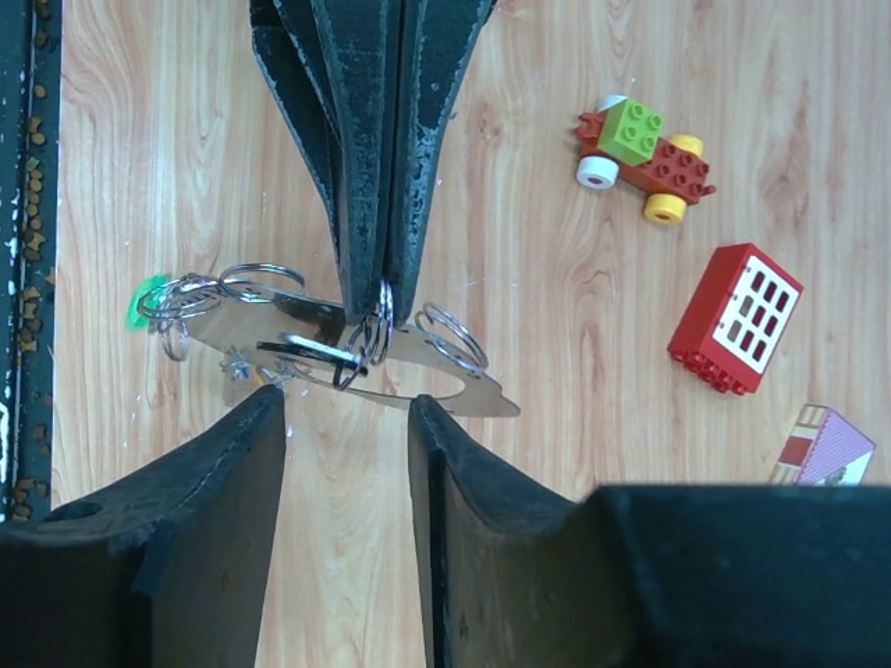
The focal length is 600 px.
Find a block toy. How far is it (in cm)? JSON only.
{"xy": [745, 298], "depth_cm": 44.2}
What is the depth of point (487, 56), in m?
0.418
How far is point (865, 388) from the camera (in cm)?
52.4
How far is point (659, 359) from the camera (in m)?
0.460
